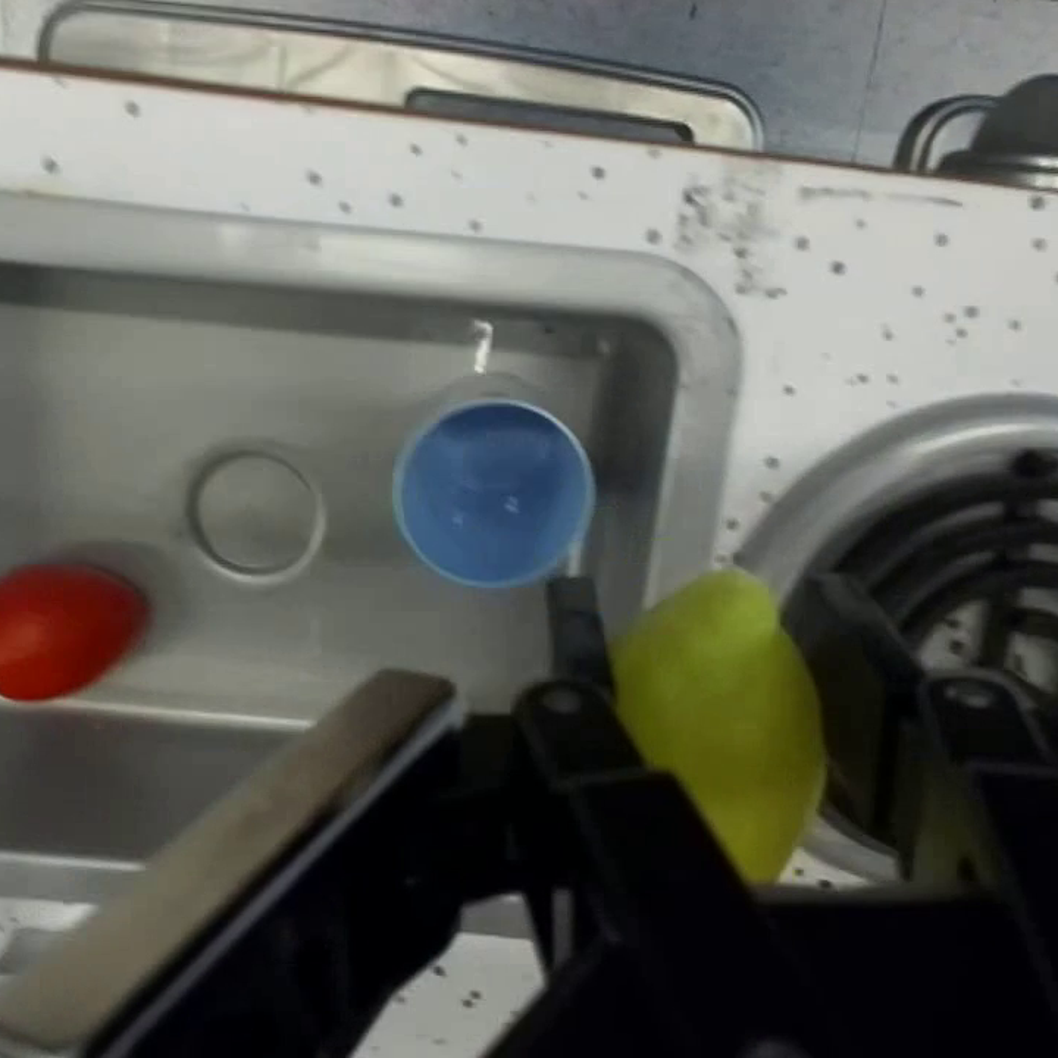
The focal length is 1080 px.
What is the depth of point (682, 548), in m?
0.26
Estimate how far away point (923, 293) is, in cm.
24.9
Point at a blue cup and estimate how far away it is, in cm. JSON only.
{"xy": [495, 494], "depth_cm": 26.7}
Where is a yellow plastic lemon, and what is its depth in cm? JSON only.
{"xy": [726, 720], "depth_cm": 14.4}
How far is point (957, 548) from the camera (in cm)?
24.9
